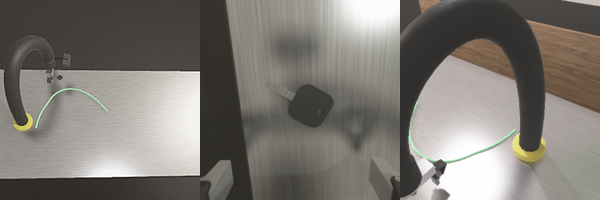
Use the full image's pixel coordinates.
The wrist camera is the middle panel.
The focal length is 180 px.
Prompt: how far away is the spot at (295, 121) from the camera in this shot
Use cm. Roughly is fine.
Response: Approximately 13cm.

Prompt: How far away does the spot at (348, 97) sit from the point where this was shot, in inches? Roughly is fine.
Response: Roughly 5in from the viewpoint.

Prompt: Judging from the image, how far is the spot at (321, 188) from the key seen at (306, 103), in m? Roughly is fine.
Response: Best guess: 0.08m.

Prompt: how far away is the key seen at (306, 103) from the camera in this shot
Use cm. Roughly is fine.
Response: It's 13cm away.

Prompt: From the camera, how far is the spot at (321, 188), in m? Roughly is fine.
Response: 0.15m from the camera.

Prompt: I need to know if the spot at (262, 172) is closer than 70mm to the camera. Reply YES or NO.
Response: NO

